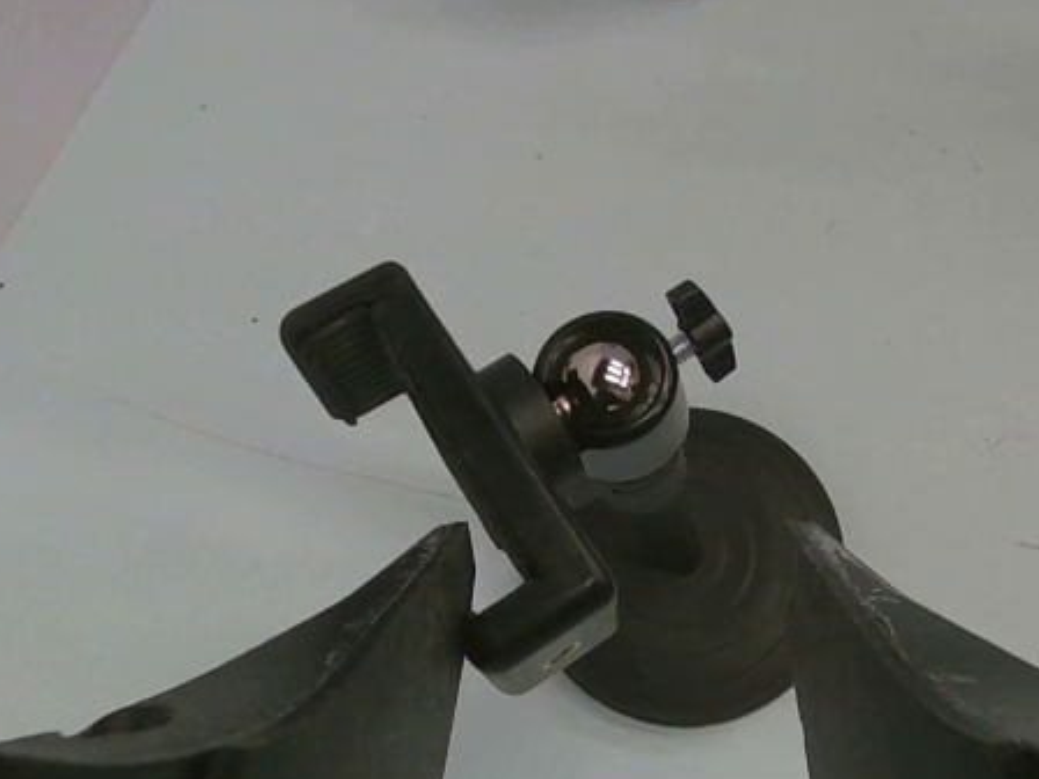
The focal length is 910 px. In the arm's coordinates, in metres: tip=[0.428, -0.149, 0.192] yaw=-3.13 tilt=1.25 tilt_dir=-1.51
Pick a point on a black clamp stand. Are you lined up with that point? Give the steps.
Black clamp stand: pixel (638, 506)
Going straight down, the gripper lands at: (708, 636)
Gap right in the image ≈ -0.008 m
Gap up in the image ≈ 0.017 m
Image right, in the arm's axes = (cos(yaw), sin(yaw)) = (cos(-3.13), sin(-3.13)) = (-1.000, -0.012)
Image up, in the arm's axes = (-sin(yaw), cos(yaw)) = (0.012, -1.000)
Move = gap right * image right + gap up * image up = -0.008 * (-1.000, -0.012) + 0.017 * (0.012, -1.000) = (0.008, -0.017) m
Goal = tip + move = (0.428, -0.149) + (0.008, -0.017) = (0.436, -0.166) m
Distance to move = sqrt(0.008^2 + (-0.017)^2) = 0.019 m
Lined up (within 0.02 m)? 0.019 < 0.02, so yes
